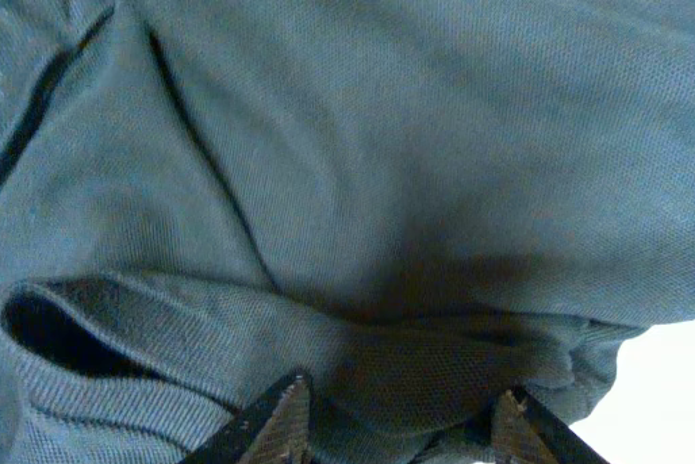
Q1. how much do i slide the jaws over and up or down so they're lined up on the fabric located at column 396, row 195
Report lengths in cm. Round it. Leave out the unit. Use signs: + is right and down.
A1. [0, -3]

